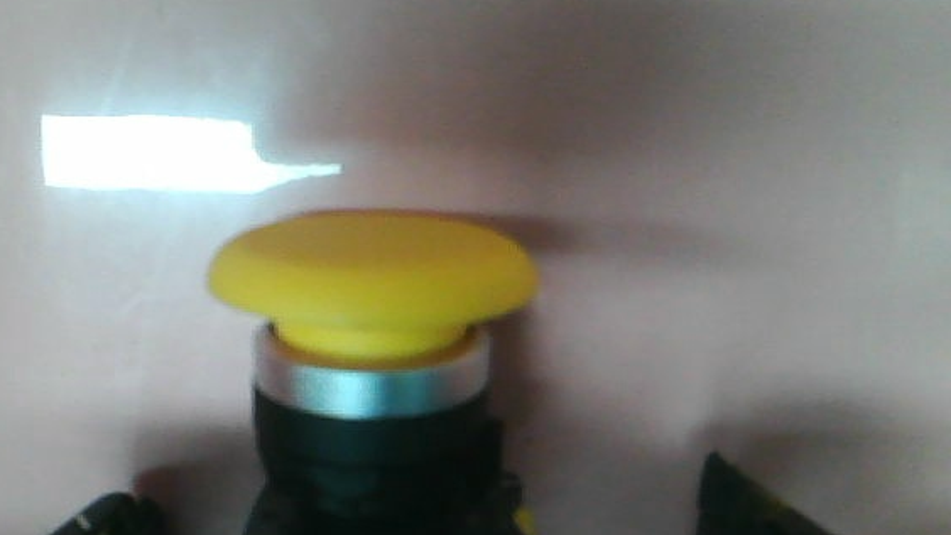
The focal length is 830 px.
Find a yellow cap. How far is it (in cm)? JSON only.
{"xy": [362, 287], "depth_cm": 8.6}
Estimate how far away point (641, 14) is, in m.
0.114
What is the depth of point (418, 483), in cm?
9.5
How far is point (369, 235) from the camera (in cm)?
9.8
